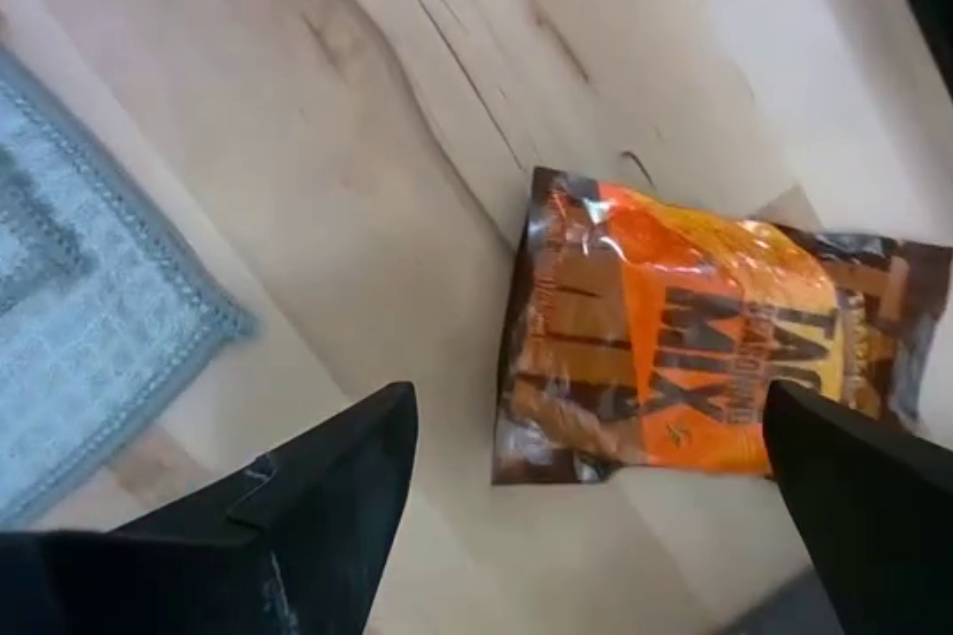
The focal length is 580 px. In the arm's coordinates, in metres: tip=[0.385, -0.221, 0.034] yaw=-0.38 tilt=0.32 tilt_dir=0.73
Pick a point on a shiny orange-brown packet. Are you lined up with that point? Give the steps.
Shiny orange-brown packet: pixel (720, 381)
Spot straight below the gripper: (577, 381)
Error right in the image ≈ 0.037 m
Error up in the image ≈ -0.001 m
Image right, in the arm's axes = (cos(yaw), sin(yaw)) = (cos(-0.38), sin(-0.38)) = (0.929, -0.371)
Image up, in the arm's axes = (-sin(yaw), cos(yaw)) = (0.371, 0.929)
Move = error right × image right + error up × image up = 0.037 × (0.929, -0.371) + (-0.001) × (0.371, 0.929) = (0.034, -0.015) m
Goal = tip + move = (0.385, -0.221) + (0.034, -0.015) = (0.419, -0.236) m
Length of the move = √(0.034² + (-0.015)²) = 0.037 m
Lined up (within 0.02 m)? 0.037 ≥ 0.02, so no
